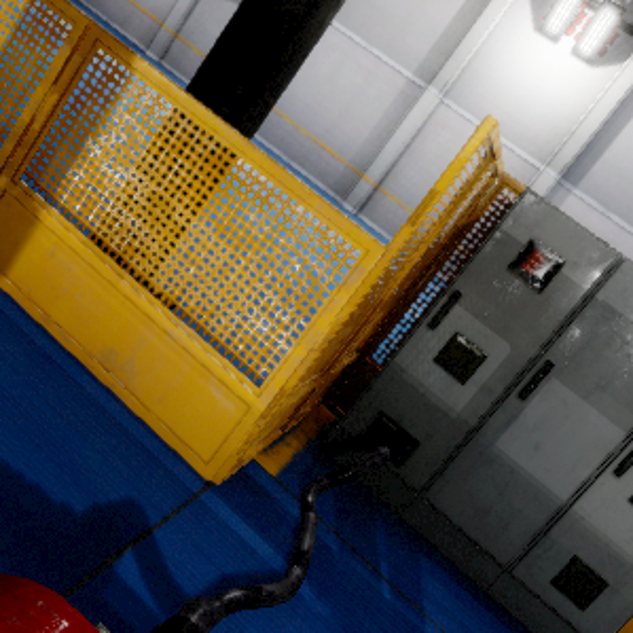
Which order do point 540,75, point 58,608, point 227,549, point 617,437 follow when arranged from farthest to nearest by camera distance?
point 540,75
point 617,437
point 227,549
point 58,608

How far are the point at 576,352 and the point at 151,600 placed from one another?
2849mm

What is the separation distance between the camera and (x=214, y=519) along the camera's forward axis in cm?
329

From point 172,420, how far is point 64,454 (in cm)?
69

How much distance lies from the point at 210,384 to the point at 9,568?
136cm

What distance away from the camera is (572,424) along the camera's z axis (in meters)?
4.25

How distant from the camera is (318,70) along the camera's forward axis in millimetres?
19609

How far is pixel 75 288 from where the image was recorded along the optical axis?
3660mm

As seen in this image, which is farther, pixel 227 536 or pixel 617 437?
pixel 617 437

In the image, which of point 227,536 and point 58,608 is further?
point 227,536

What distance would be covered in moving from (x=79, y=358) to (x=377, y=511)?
2.13m

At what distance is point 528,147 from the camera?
59.8ft

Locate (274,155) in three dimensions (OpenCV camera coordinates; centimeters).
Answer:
(-124, -472, 1938)

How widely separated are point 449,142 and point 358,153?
261cm

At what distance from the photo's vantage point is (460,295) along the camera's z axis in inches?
171

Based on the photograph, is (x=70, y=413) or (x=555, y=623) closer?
(x=70, y=413)

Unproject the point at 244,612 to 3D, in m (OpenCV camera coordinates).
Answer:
(-0.30, 1.22, 2.90)

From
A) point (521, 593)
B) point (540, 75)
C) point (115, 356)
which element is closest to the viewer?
point (115, 356)

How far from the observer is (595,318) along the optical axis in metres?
4.15

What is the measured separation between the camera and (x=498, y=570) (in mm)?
4483

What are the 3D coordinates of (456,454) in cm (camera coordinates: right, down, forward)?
(90, 88, 449)

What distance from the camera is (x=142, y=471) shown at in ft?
10.6

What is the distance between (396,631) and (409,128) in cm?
1694
